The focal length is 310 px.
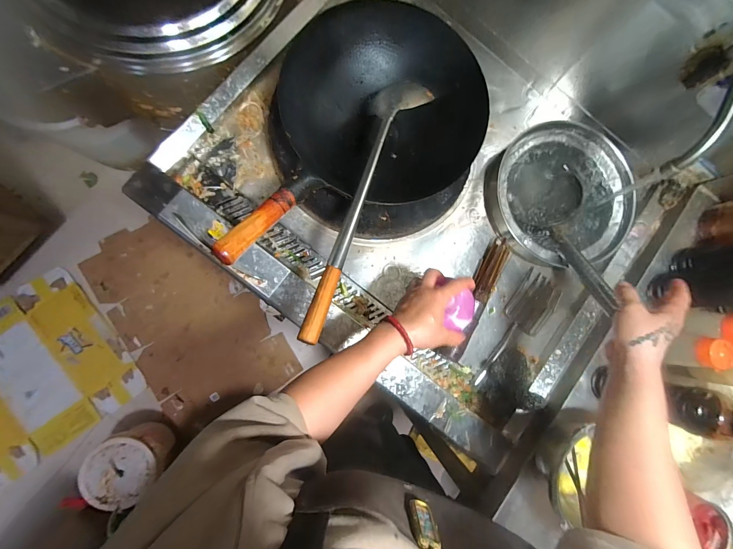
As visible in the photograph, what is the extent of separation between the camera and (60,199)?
4.466ft

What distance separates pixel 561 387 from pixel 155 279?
4.979 ft

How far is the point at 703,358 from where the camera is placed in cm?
51.4

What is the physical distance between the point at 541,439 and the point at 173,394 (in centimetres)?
141.4

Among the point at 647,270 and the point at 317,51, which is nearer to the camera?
the point at 317,51

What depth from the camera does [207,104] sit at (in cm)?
60.1

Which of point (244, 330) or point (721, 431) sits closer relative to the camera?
point (721, 431)

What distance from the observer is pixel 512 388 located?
62.0 cm

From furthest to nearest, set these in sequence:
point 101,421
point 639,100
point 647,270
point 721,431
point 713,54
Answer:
point 101,421 > point 639,100 > point 647,270 > point 713,54 > point 721,431

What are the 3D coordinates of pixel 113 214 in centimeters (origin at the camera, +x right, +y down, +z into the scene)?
(-107.2, -25.4, 133.1)

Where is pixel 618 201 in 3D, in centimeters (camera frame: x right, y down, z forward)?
(56.8, -16.5, 70.8)

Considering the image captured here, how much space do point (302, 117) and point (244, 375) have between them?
1.19 metres

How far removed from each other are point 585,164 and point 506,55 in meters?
0.31

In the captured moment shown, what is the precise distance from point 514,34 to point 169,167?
77.2 centimetres

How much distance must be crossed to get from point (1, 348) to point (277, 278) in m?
1.61

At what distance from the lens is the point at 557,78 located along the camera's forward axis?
712mm

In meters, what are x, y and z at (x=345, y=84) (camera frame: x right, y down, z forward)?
(-0.042, -0.379, 0.627)

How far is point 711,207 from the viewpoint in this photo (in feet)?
2.26

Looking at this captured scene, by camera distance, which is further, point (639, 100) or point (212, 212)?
point (639, 100)

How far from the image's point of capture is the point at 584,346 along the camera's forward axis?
0.65m

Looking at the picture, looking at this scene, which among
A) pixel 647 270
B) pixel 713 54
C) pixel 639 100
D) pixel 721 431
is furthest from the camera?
pixel 639 100

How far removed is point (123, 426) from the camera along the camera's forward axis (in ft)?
4.36

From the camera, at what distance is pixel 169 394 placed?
4.471 feet
